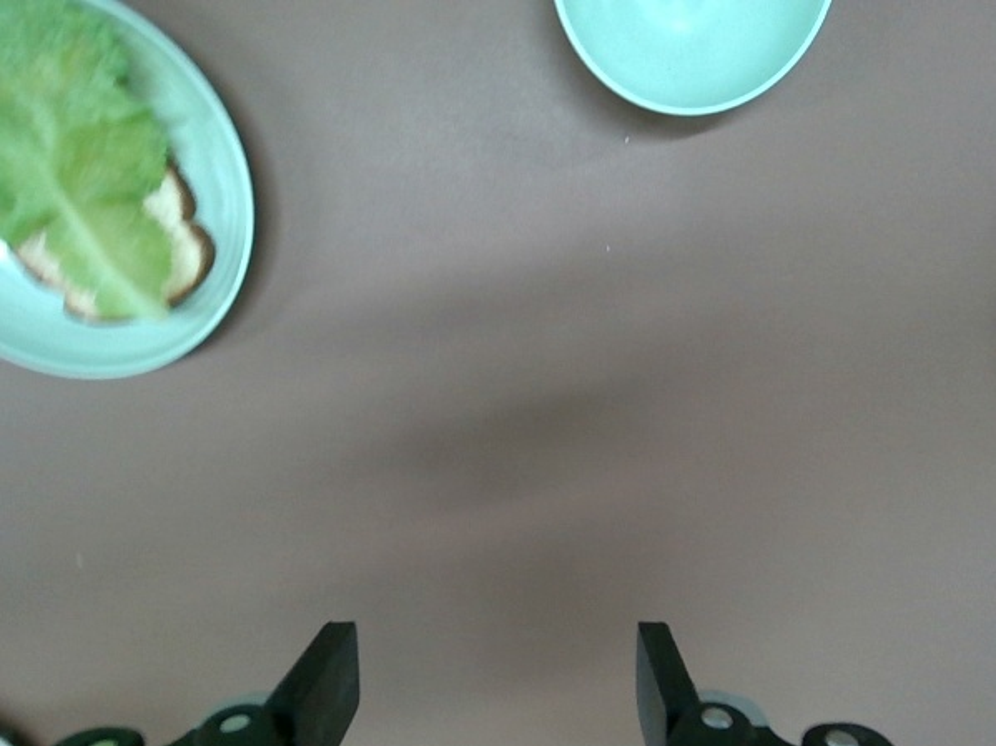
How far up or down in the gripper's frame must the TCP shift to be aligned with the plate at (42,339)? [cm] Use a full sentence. The up/down move of the end effector in its own frame that lines it up with the plate at (42,339) is 8.2 cm up.
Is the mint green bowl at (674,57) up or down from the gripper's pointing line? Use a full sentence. To aim directly at the mint green bowl at (674,57), the end effector must shift, in its own frame, up.
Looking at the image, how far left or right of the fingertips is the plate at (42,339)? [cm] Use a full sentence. Measured sideways from the fingers, the position of the plate at (42,339) is 27.5 cm left.
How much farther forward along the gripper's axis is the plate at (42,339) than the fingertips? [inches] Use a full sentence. The forward offset of the plate at (42,339) from the gripper's fingertips along the tool axis is 8.3 in.
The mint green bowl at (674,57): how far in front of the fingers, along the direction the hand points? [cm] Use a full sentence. The fingertips would draw even with the mint green bowl at (674,57) after a forward move of 19.4 cm.
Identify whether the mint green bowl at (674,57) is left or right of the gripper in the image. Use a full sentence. Relative to the gripper, the mint green bowl at (674,57) is on the right.
